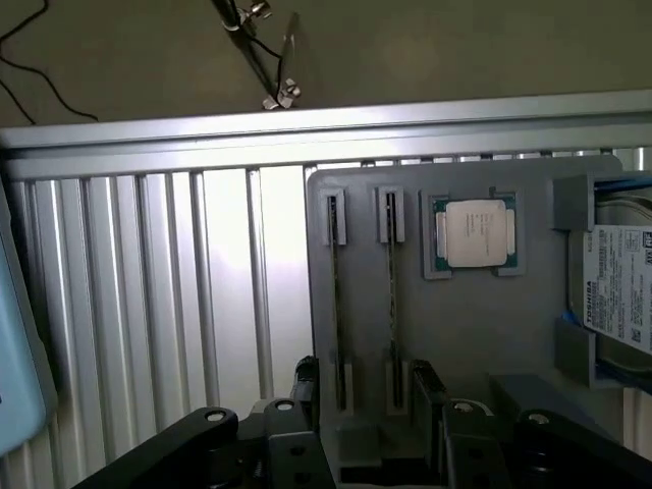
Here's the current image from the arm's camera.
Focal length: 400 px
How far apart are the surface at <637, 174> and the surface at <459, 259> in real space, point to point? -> 4.0 inches
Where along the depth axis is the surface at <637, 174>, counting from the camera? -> 8.3 inches
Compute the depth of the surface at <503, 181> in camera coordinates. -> 10.2 inches
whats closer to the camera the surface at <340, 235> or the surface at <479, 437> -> The surface at <479, 437>
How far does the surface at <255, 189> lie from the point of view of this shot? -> 10.8 inches
